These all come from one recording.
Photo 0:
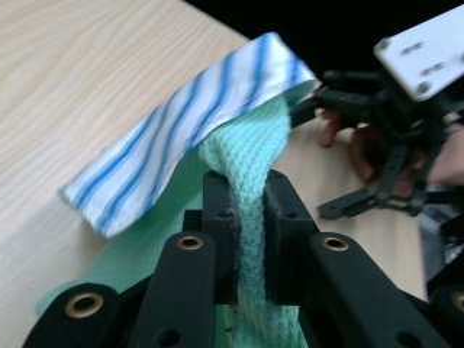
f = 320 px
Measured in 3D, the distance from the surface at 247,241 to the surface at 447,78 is 19.0 cm.
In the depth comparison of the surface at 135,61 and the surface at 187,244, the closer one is the surface at 187,244.
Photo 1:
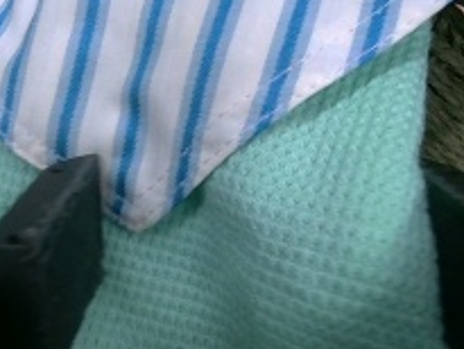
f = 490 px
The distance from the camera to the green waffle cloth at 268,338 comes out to 8.3 cm.
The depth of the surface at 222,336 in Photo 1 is 9.0 cm.
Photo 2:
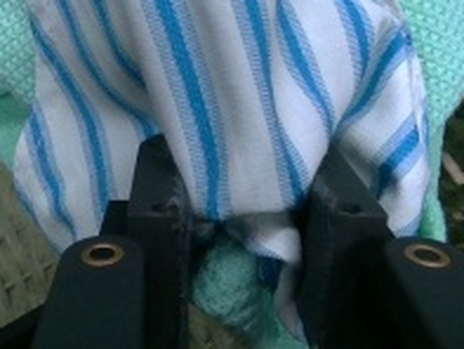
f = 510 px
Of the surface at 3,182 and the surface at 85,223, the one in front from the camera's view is the surface at 85,223.
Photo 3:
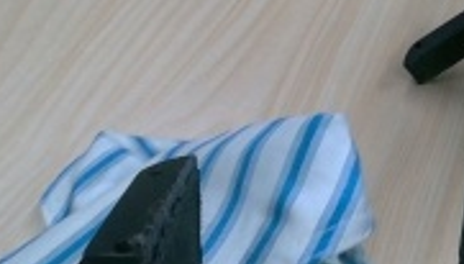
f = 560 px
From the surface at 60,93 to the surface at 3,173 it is 4.7 cm.
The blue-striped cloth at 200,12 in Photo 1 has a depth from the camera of 8.4 cm.
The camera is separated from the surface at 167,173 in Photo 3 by 9.7 cm.
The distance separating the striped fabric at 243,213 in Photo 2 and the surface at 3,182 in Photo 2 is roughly 22.0 cm.
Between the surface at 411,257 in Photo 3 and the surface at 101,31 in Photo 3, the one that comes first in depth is the surface at 411,257 in Photo 3.
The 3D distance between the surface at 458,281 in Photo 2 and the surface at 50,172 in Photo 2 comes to 7.8 cm.
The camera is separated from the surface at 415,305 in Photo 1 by 8.0 cm.
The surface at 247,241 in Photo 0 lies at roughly 9.0 cm from the camera.
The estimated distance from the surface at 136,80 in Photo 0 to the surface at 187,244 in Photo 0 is 23.9 cm.
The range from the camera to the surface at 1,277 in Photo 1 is 6.6 cm.
